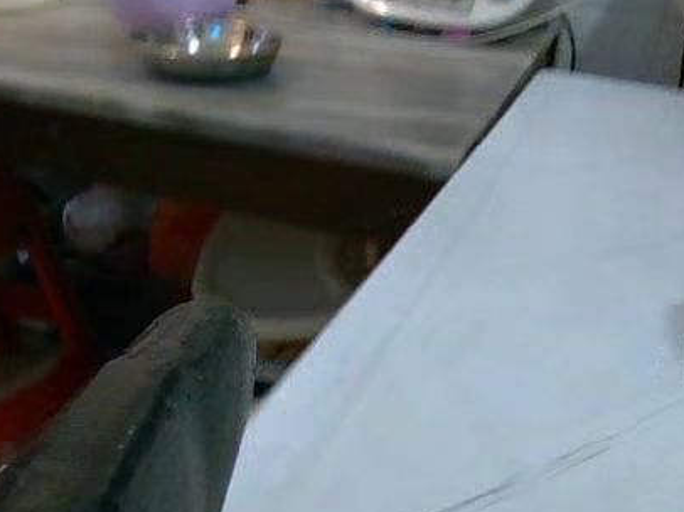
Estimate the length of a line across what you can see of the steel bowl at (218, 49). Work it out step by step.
Real size ~ 12.2 cm
Opposite edges: (140, 55), (281, 45)
Size in the image = sqrt((281 - 140)**2 + (55 - 45)**2) = 141 px
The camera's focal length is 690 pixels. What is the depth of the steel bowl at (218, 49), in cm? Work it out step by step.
Distance from the camera = focal length * real size / size in the image = 690 * 12.2 / 141 = 59.7 cm
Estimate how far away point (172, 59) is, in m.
0.576
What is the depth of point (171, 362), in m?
0.076
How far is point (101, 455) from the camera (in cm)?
6.2
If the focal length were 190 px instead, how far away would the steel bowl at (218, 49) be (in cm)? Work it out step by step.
Distance from the camera = focal length * real size / size in the image = 190 * 12.2 / 141 = 16.4 cm
